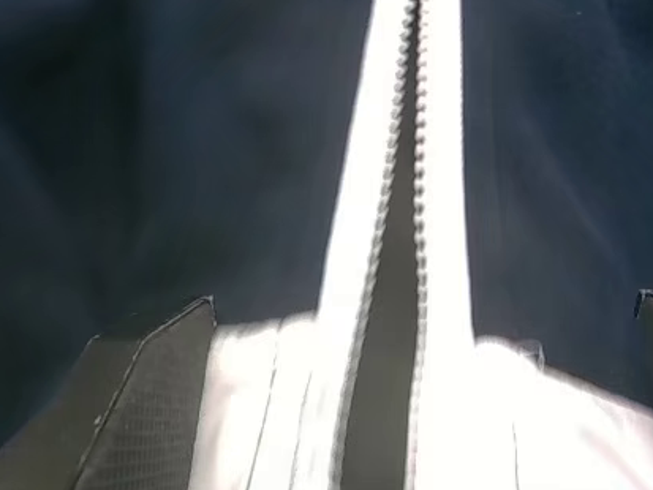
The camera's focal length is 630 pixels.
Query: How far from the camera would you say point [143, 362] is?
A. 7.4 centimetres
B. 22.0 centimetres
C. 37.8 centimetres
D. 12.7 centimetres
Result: A. 7.4 centimetres
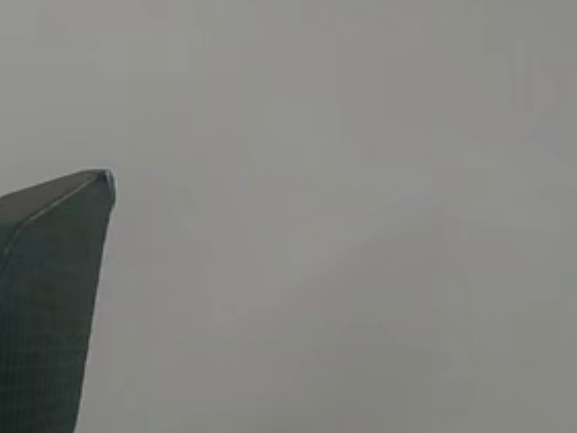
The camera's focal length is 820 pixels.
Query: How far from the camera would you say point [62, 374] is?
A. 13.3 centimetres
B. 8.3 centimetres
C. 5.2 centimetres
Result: B. 8.3 centimetres
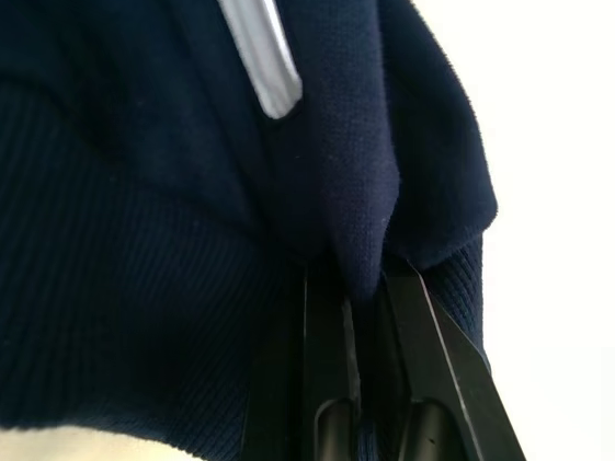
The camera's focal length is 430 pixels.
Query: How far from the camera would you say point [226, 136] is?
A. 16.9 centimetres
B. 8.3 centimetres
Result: B. 8.3 centimetres
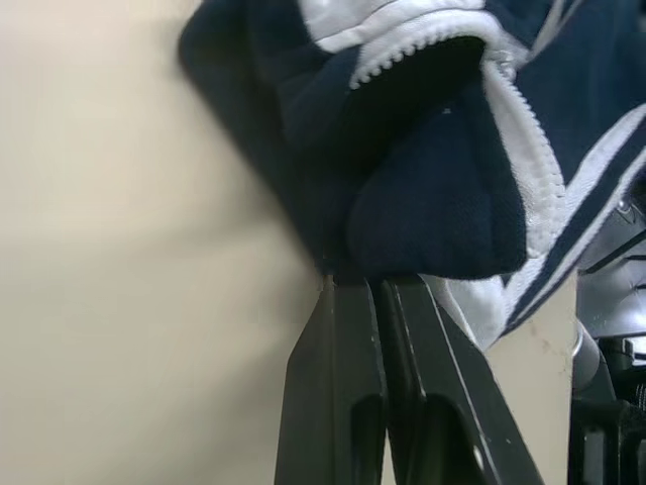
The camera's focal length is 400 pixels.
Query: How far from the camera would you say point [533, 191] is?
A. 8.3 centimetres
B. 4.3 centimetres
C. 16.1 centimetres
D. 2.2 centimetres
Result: A. 8.3 centimetres
